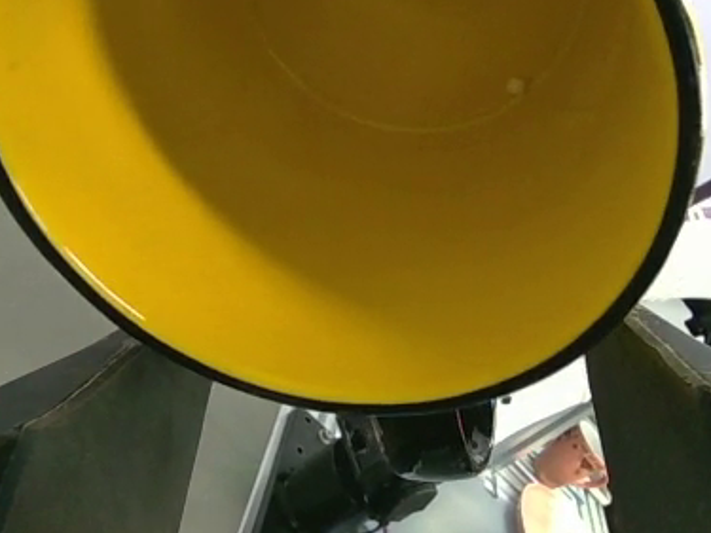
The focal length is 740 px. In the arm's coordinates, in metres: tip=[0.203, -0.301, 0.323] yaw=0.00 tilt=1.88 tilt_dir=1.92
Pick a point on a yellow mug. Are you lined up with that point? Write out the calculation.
Yellow mug: at (325, 44)
Going straight down, the gripper lands at: (395, 303)
Offset right in the image ≈ -0.043 m
Offset up in the image ≈ 0.031 m
Image right, in the arm's axes = (cos(yaw), sin(yaw)) = (cos(0.00), sin(0.00)) = (1.000, 0.000)
Image up, in the arm's axes = (-sin(yaw), cos(yaw)) = (0.000, 1.000)
Move = offset right × image right + offset up × image up = -0.043 × (1.000, 0.000) + 0.031 × (0.000, 1.000) = (-0.043, 0.031) m
Goal = tip + move = (0.203, -0.301) + (-0.043, 0.031) = (0.160, -0.270) m
Distance to move = √((-0.043)² + 0.031²) = 0.053 m
Lined up (within 0.02 m)? 0.053 ≥ 0.02, so no
